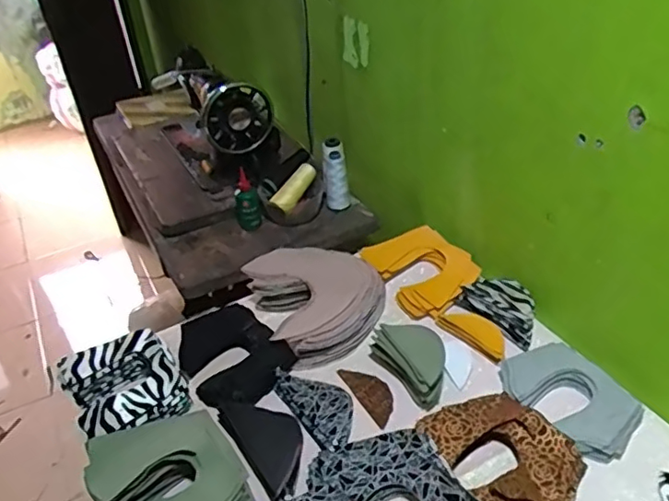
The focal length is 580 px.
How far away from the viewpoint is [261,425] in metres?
0.72

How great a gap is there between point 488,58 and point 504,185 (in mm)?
171

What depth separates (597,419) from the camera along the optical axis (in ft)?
2.21

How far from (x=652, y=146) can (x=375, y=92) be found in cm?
55.4

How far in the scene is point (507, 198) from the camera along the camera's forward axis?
811 mm

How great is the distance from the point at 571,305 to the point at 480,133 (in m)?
0.27

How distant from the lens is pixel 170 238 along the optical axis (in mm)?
1097

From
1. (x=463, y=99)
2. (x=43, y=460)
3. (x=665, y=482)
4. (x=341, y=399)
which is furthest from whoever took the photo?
(x=43, y=460)

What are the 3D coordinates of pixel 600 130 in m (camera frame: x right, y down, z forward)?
(0.289, -0.131, 0.634)

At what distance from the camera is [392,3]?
0.90m

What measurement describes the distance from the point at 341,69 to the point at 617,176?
61.3 centimetres

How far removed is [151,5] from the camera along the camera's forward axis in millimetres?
2237

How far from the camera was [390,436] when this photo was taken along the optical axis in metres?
0.67

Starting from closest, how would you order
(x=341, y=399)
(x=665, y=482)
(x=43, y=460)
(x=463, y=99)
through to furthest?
1. (x=665, y=482)
2. (x=341, y=399)
3. (x=463, y=99)
4. (x=43, y=460)

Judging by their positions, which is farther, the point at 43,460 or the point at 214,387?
the point at 43,460

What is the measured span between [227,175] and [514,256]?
606mm

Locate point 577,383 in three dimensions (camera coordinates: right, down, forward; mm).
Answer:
(304, 166, 728)

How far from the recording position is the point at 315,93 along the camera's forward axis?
1217 mm

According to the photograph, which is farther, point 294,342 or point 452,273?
point 452,273

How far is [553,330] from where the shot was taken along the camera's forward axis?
0.80 m

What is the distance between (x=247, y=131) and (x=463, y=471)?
726 millimetres

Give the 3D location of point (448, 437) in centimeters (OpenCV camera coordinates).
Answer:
(13.0, 21.5, 66.7)

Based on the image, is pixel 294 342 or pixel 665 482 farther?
pixel 294 342
